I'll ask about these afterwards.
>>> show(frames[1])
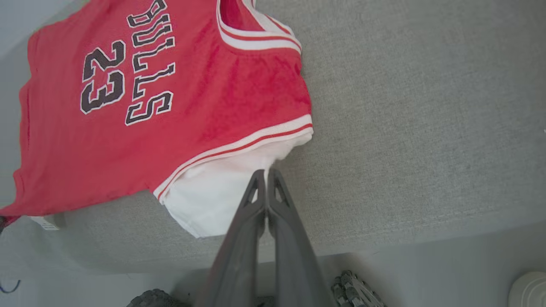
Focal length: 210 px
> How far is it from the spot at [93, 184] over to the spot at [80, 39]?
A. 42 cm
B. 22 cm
B
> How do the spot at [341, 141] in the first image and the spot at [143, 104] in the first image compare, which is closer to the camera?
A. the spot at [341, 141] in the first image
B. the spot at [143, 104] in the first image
A
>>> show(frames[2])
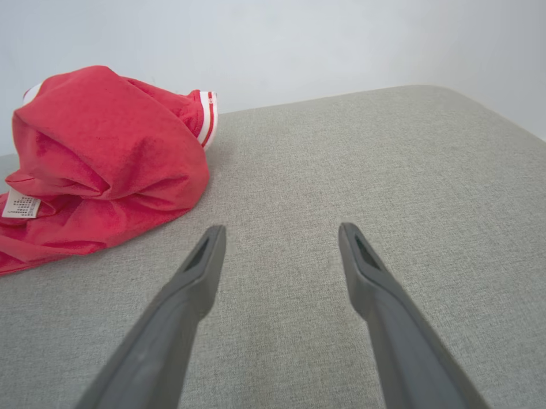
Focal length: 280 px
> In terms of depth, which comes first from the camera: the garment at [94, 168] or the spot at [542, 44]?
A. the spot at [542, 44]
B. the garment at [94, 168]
B
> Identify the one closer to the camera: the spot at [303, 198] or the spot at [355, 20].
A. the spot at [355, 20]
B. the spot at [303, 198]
B
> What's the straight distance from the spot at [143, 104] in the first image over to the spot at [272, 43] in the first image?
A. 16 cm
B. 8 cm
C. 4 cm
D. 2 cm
A
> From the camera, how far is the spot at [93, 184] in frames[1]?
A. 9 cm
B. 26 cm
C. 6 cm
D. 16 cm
B
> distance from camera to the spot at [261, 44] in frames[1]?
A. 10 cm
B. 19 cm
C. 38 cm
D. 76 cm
B
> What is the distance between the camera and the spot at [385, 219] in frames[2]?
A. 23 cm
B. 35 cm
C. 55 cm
A
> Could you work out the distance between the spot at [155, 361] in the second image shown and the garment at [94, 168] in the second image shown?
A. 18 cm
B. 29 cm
A
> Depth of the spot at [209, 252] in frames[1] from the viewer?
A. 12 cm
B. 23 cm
B
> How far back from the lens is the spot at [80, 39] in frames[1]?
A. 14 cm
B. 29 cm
B
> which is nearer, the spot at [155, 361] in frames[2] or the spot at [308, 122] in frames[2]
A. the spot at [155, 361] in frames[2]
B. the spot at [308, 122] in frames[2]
A
